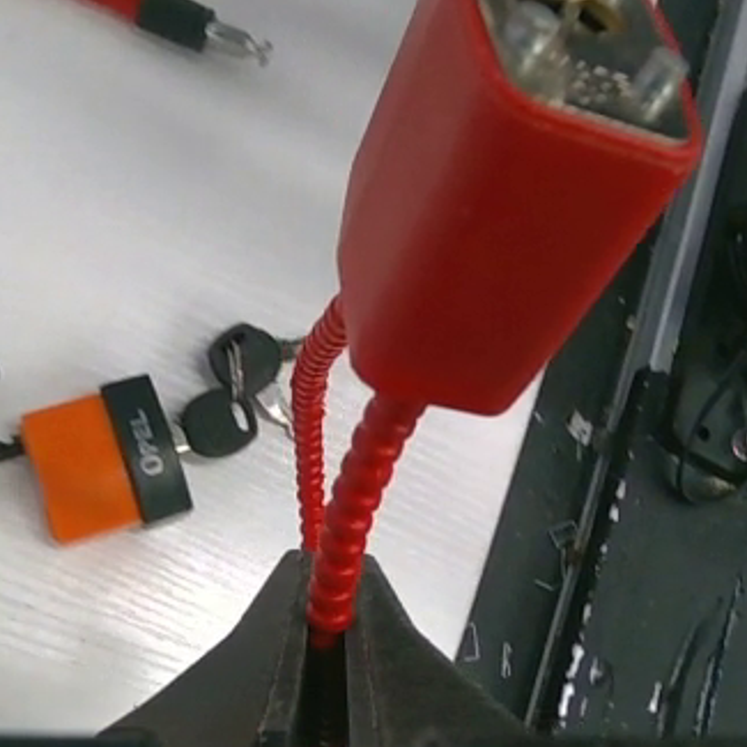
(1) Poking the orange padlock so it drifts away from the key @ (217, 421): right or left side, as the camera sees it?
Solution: right
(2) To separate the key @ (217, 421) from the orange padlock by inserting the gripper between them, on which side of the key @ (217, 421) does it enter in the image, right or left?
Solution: left
